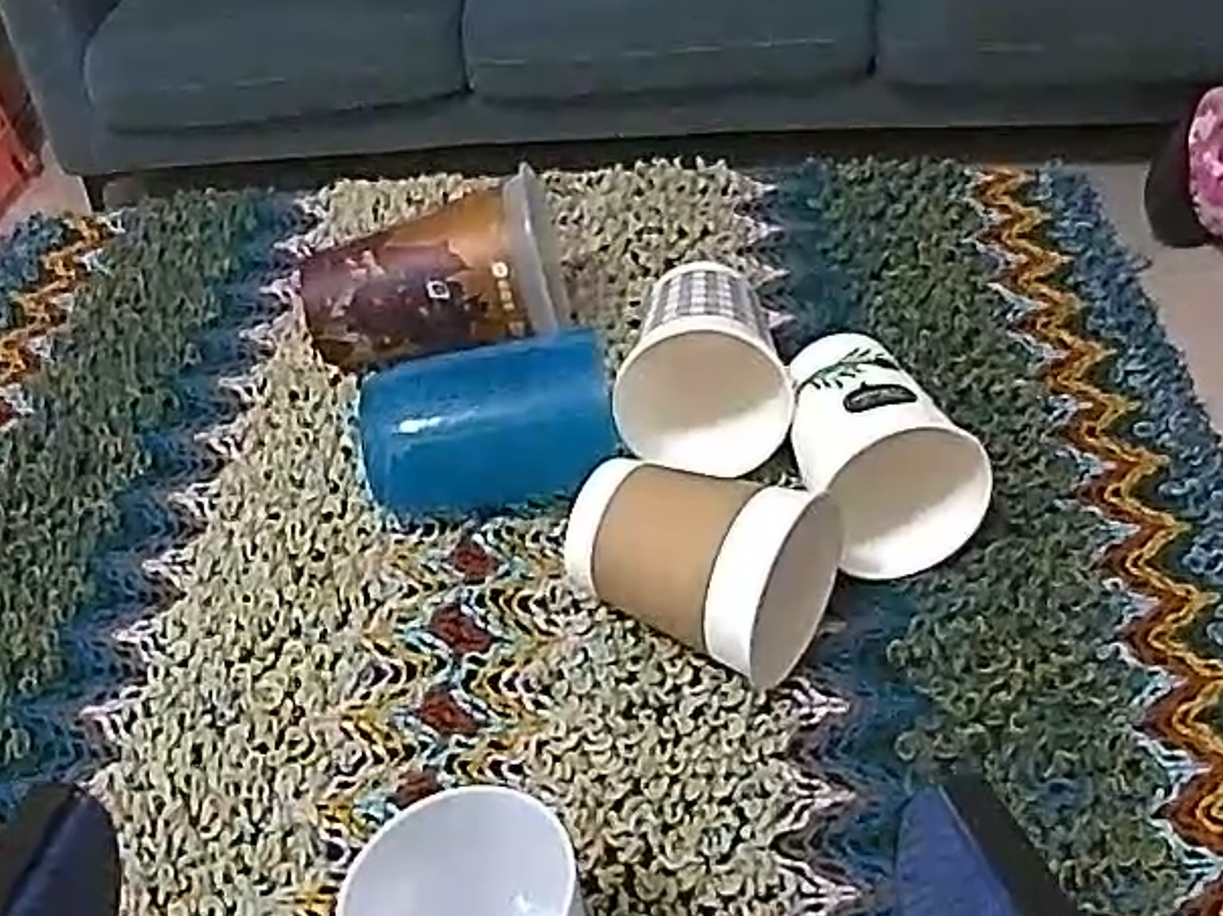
With respect to the kraft-sleeved paper cup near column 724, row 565, the blue textured cylinder is positioned to the left in the frame.
Vertical direction in the photo, the kraft-sleeved paper cup to the blue textured cylinder: up.
